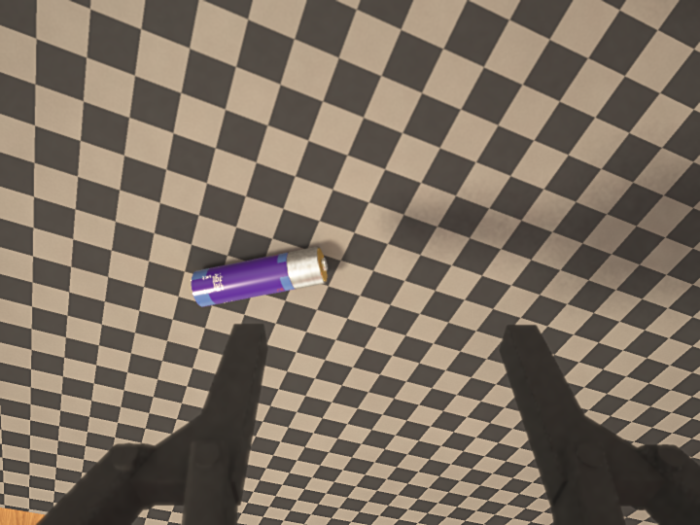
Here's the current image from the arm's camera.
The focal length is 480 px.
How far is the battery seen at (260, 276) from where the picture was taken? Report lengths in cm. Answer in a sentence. The battery seen at (260, 276) is at a depth of 17.6 centimetres.
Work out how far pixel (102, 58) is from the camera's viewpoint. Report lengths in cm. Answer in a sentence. Seen from the camera, pixel (102, 58) lies at a depth of 14.3 centimetres.
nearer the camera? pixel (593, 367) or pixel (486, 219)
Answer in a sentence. Of pixel (593, 367) and pixel (486, 219), the lower depth value goes to pixel (486, 219).
